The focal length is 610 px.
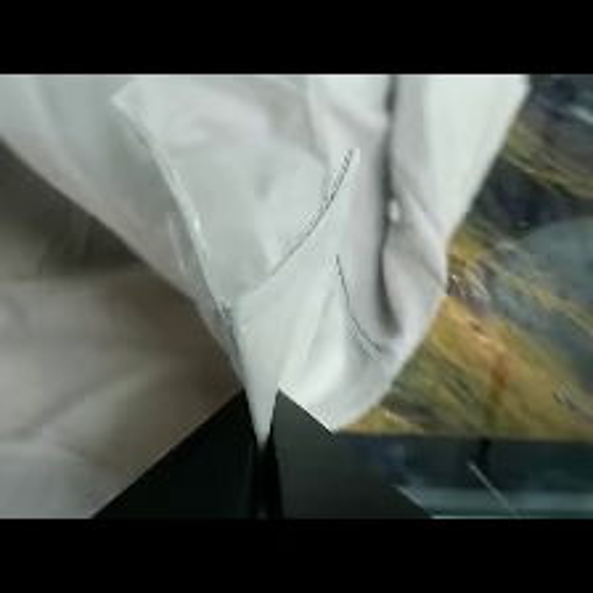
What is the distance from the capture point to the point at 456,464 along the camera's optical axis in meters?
0.43

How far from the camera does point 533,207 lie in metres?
0.39

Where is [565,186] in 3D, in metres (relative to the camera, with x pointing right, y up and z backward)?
(0.196, 0.091, -0.388)

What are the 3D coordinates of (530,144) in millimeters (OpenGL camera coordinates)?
(171, 116, -381)

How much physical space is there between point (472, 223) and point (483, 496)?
0.648 feet

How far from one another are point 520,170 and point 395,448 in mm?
200

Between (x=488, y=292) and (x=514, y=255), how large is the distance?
0.095 ft

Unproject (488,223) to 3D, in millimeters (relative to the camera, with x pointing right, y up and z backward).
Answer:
(149, 68, -391)

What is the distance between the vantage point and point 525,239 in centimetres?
39.5

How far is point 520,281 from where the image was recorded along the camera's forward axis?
0.40m

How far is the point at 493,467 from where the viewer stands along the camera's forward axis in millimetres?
434

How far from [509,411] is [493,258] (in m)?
0.11

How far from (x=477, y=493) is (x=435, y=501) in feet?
0.10

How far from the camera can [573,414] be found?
0.43 m

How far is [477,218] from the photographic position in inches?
15.33

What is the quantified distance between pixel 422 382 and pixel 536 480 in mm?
119

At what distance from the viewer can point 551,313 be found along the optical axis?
0.41 meters

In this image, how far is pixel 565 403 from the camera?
42.6 cm
